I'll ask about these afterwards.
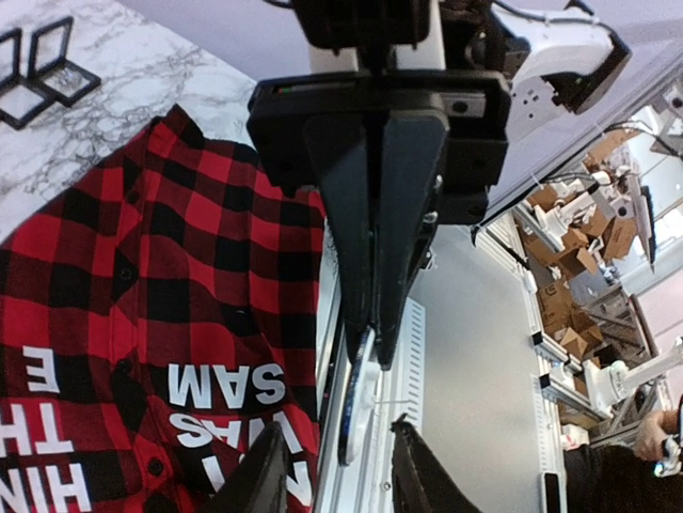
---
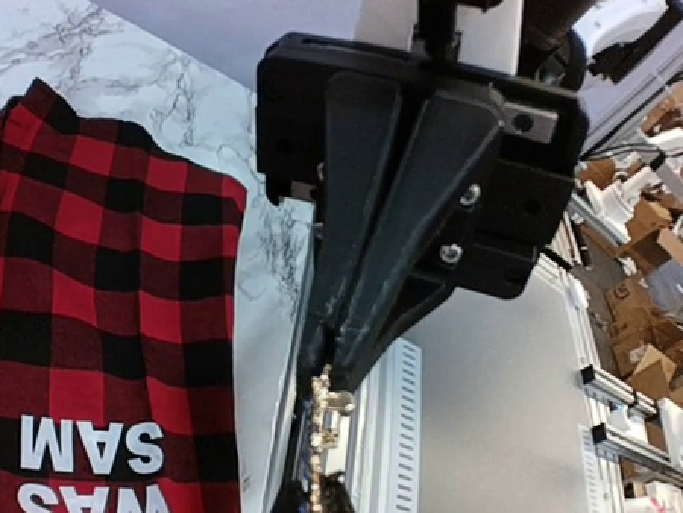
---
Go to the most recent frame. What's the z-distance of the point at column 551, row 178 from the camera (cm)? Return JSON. {"estimate_cm": 13.6}
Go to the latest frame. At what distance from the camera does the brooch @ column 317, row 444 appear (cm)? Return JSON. {"estimate_cm": 8.4}
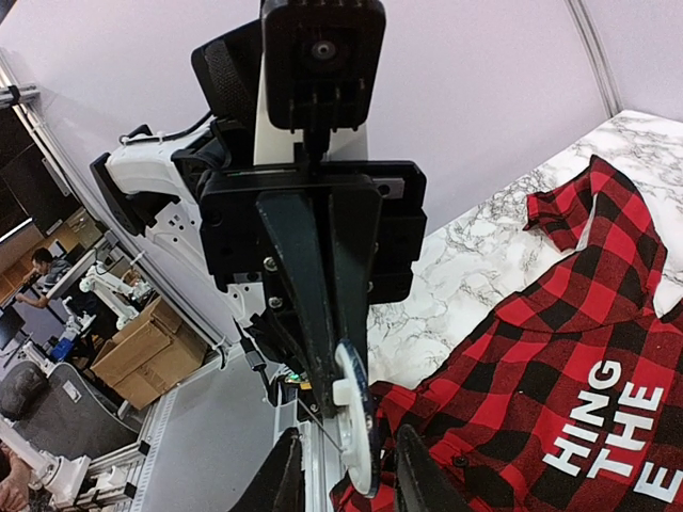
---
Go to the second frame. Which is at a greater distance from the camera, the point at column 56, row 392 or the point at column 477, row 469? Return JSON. {"estimate": "point at column 477, row 469"}
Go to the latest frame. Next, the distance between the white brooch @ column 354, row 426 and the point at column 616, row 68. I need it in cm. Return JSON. {"estimate_cm": 81.5}
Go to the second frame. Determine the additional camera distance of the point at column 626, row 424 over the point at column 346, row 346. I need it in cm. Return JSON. {"estimate_cm": 66.6}
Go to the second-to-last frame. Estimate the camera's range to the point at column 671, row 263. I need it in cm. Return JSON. {"estimate_cm": 376.9}
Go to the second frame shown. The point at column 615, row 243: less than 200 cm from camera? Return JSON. {"estimate": true}
